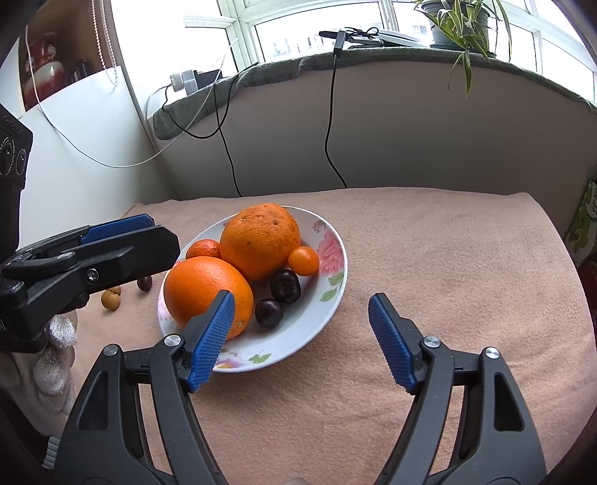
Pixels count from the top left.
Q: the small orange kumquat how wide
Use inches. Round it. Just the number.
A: 1
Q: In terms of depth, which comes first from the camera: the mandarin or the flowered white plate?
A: flowered white plate
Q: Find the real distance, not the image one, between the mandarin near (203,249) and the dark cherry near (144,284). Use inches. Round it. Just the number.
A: 5
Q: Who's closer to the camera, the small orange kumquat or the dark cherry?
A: small orange kumquat
